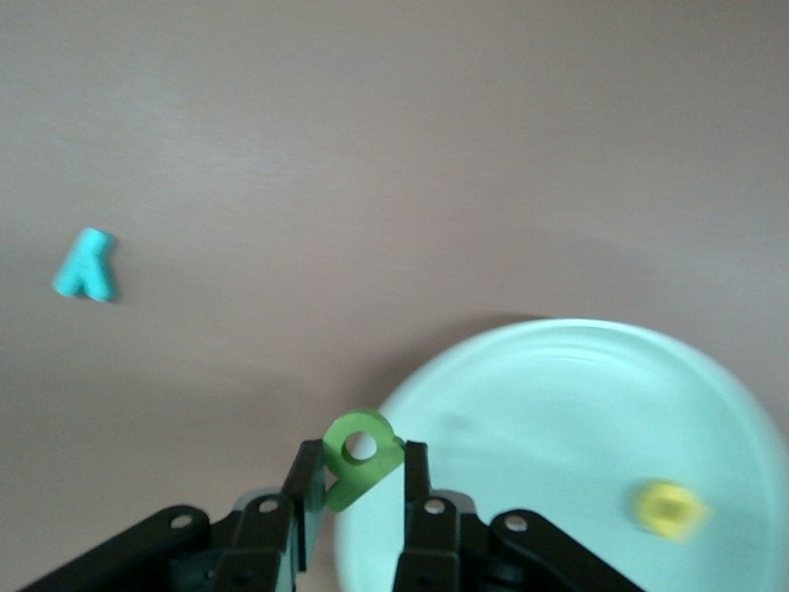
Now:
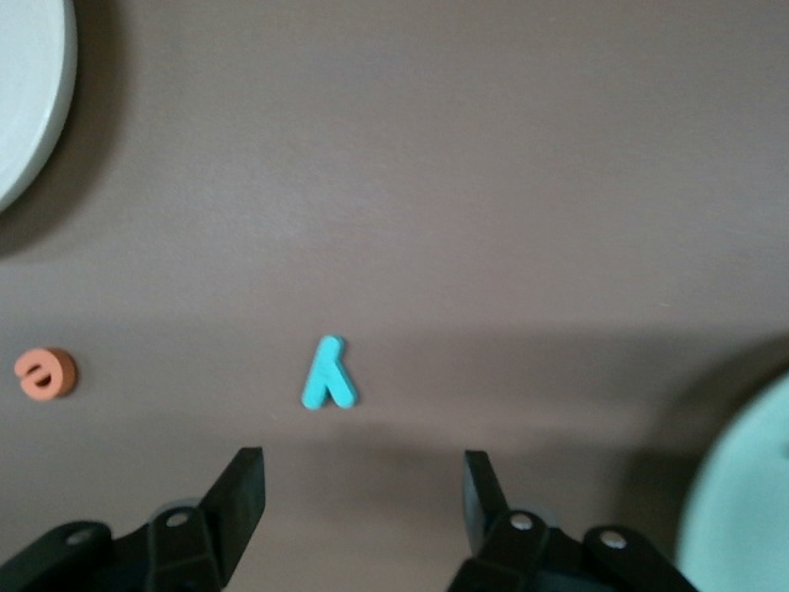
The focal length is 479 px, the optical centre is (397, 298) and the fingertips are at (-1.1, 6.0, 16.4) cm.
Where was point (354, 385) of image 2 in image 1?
[116, 283]
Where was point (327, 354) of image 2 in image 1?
[89, 246]
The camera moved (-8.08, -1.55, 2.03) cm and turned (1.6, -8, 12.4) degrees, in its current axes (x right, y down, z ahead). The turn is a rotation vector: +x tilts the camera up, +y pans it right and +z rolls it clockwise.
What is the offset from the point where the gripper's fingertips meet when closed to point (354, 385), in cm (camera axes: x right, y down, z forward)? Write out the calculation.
In image 1: (116, 283)
Lens distortion: small
With the camera's turn undone = (116, 283) rotated by (-1.6, 8, -12.4) degrees = (203, 347)
Parallax in x = 203 - 354 = -151 px
Pixels from centre = 203 - 397 = -194 px
Depth = (focal length * move right - pixels from centre * move ahead) / parallax = (479 * (-8.08) - (-194) * 2.03) / (-151) = (-3870.32 - (-393.82)) / (-151) = -3476.5 / (-151) = 23.0 cm
Right of the camera = (x - centre x) * depth / focal length = (354 - 397) * 23.0 / 479 = -2.1 cm
Down from the camera = (y - centre y) * depth / focal length = (385 - 298) * 23.0 / 479 = 4.2 cm
From the fingertips = (right, down, depth) - fingertips = (-2.1, 4.2, 23.0) - (-1.1, 6.0, 16.4) = (-1.0, -1.8, 6.6) cm
Would closing now pinch that exact spot? no
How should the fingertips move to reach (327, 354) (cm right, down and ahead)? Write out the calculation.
In image 1: (89, 246)
Lens distortion: small
With the camera's turn undone = (89, 246) rotated by (-1.6, 8, -12.4) degrees = (174, 318)
Parallax in x = 174 - 327 = -153 px
Pixels from centre = 174 - 397 = -223 px
Depth = (focal length * move right - pixels from centre * move ahead) / parallax = (479 * (-8.08) - (-223) * 2.03) / (-153) = (-3870.32 - (-452.69)) / (-153) = -3417.63 / (-153) = 22.3 cm
Right of the camera = (x - centre x) * depth / focal length = (327 - 397) * 22.3 / 479 = -3.3 cm
Down from the camera = (y - centre y) * depth / focal length = (354 - 298) * 22.3 / 479 = 2.6 cm
From the fingertips = (right, down, depth) - fingertips = (-3.3, 2.6, 22.3) - (-1.1, 6.0, 16.4) = (-2.2, -3.4, 5.9) cm
Would closing now pinch that exact spot? no
